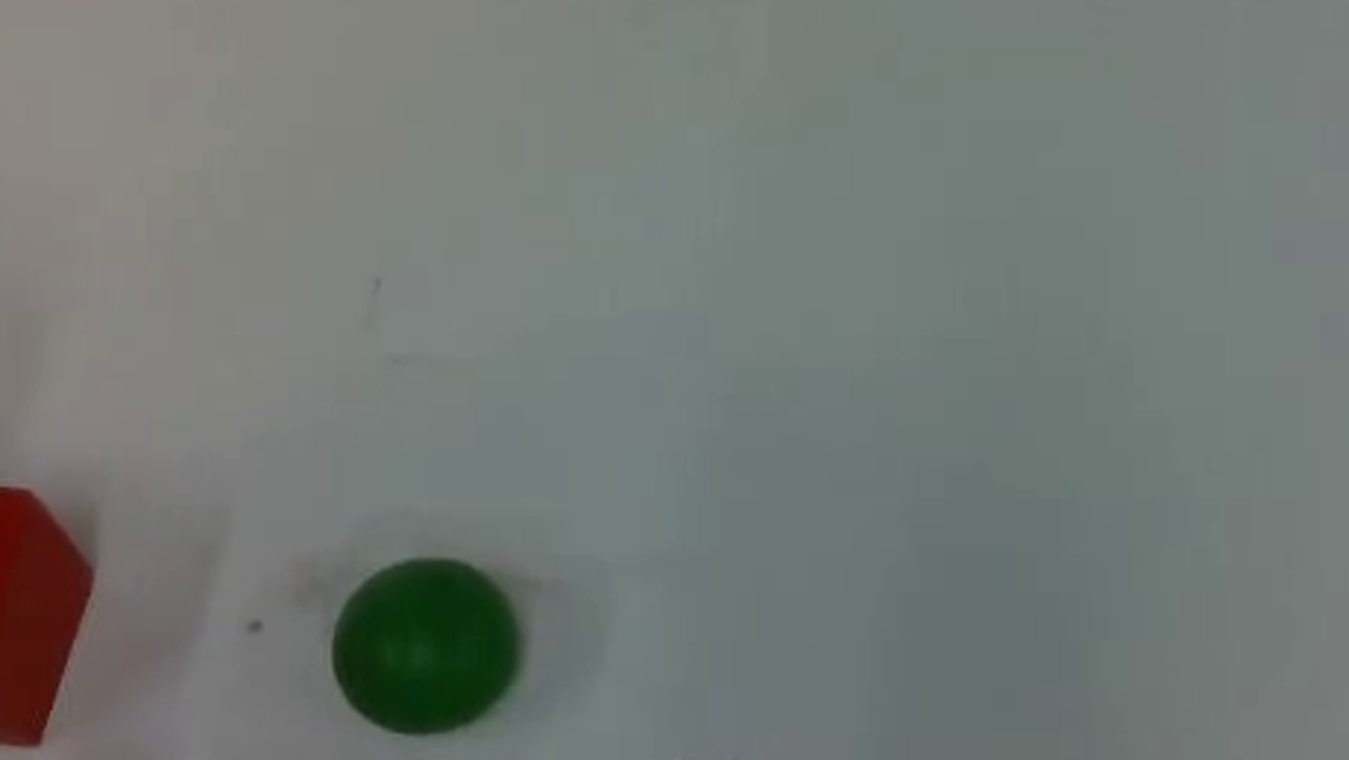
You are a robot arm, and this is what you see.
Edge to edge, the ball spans 4.6 centimetres.
